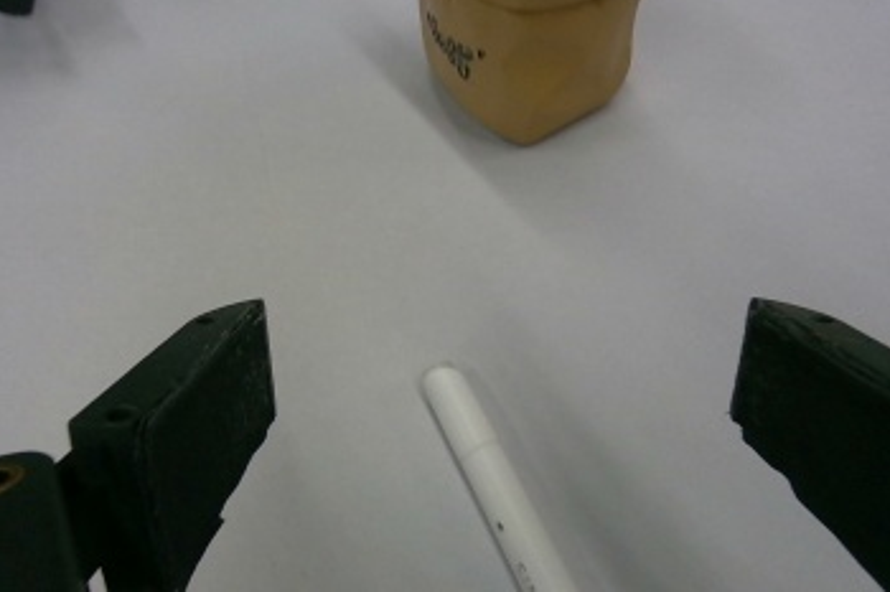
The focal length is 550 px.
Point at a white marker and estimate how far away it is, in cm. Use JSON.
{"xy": [537, 565], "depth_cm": 13.7}
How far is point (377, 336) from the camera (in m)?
0.18
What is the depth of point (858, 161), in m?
0.20
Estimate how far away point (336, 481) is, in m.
0.16
